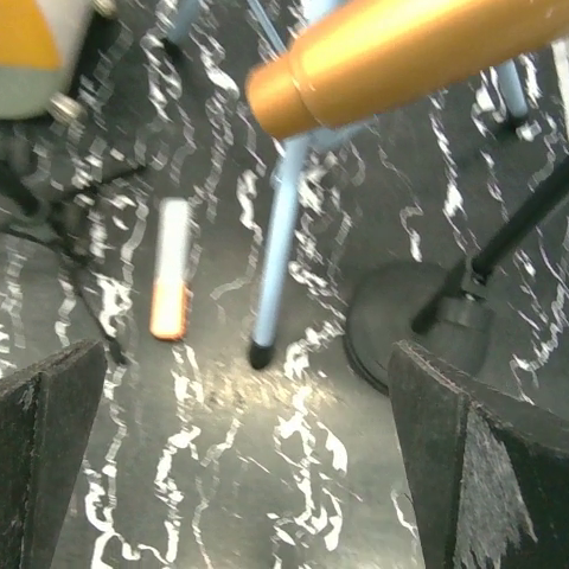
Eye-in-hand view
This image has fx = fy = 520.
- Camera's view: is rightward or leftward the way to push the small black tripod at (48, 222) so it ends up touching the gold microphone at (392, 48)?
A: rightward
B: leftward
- A
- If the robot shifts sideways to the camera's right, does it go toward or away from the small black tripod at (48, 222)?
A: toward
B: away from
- B
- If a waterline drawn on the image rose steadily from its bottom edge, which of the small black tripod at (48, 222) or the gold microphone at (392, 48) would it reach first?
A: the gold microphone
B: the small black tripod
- B
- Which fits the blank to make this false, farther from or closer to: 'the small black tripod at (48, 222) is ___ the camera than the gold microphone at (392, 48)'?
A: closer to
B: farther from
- A
